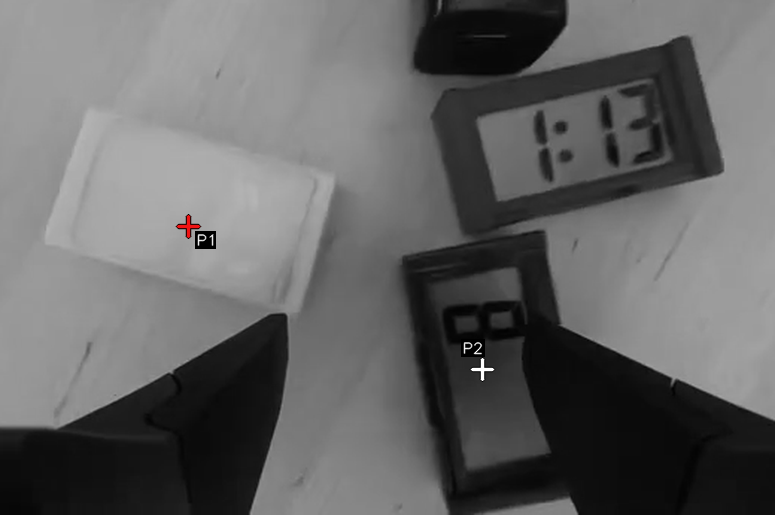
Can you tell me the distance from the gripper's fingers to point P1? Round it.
Close to 6 cm.

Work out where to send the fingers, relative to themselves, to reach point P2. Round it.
I'd say 2 cm right, 1 cm down and 0 cm forward.

